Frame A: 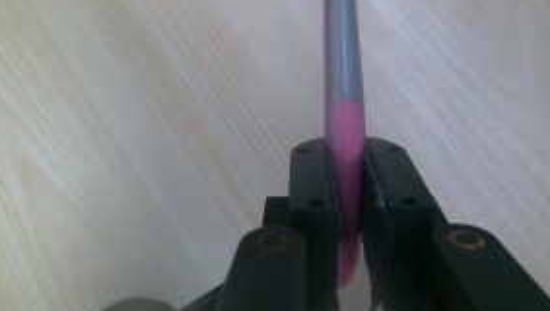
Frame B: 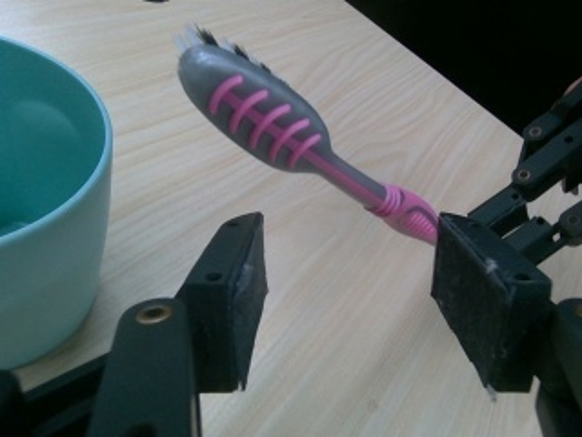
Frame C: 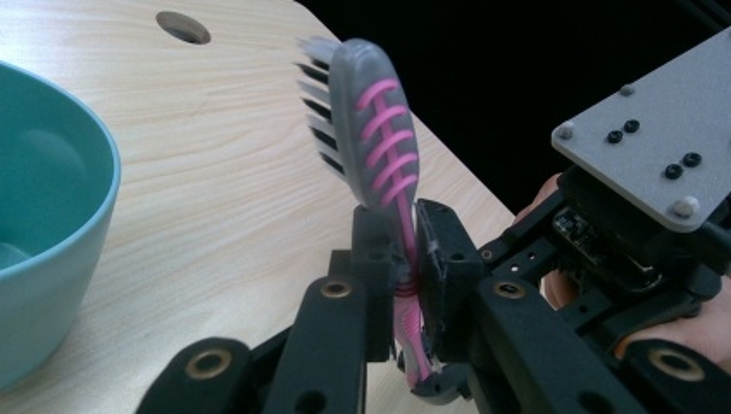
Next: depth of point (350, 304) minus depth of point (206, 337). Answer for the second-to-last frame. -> 164 mm.
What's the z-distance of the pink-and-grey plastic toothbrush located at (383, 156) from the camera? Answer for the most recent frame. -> 90 mm.
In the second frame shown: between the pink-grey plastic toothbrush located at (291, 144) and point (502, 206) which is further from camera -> Point (502, 206).
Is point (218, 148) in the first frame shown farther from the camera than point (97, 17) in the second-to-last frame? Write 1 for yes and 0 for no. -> 0
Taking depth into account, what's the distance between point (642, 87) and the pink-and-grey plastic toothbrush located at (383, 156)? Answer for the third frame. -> 111 mm.
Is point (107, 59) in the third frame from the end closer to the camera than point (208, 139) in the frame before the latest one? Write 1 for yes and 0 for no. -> 1
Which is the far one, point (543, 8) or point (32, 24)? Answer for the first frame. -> Point (32, 24).
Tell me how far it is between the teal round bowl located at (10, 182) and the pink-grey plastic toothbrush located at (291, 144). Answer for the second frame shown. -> 158 mm.
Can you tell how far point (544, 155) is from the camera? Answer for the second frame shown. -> 169 mm.
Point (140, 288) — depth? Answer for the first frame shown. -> 158 mm.
